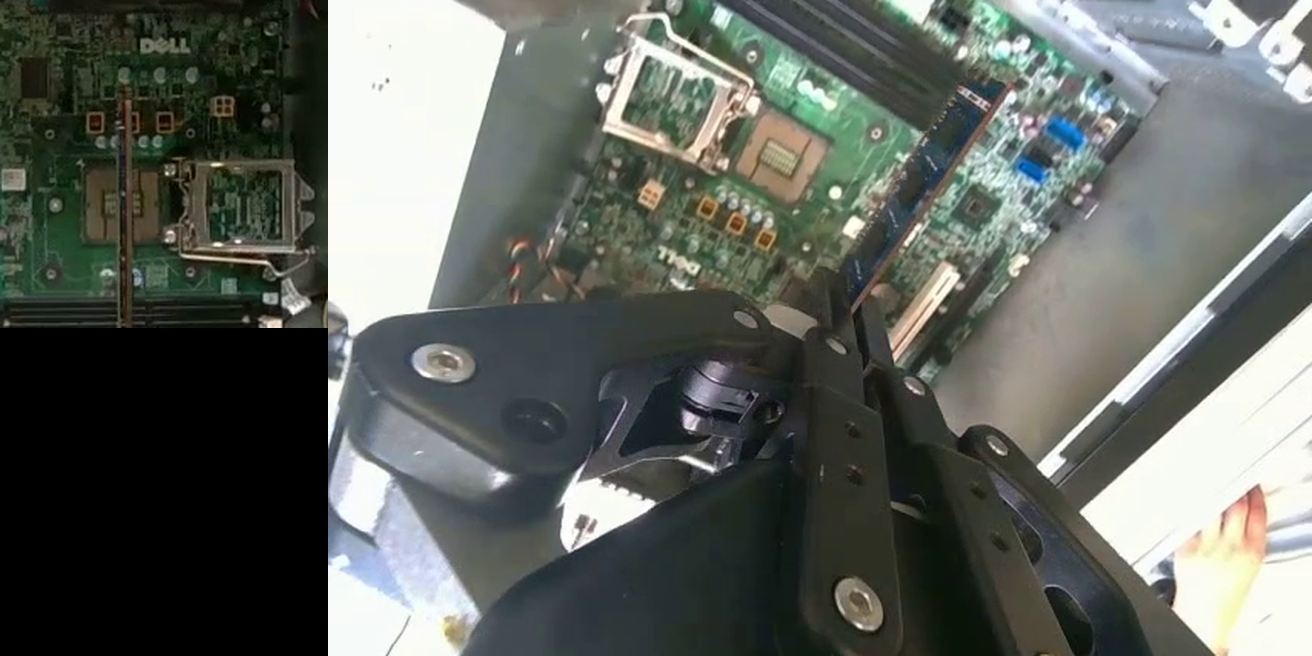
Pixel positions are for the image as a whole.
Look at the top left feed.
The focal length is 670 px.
measured depth of the spot at pixel (x=300, y=298) (centimeters) ... 37.9
the spot at pixel (x=323, y=85) depth (from camera) (centimeters) ... 33.7
line length the spot at pixel (x=300, y=298) to the spot at pixel (x=323, y=85) (centimeters) ... 12.0
camera range to the spot at pixel (x=71, y=87) (centimeters) ... 35.4
estimated depth of the spot at pixel (x=308, y=65) (centimeters) ... 35.8
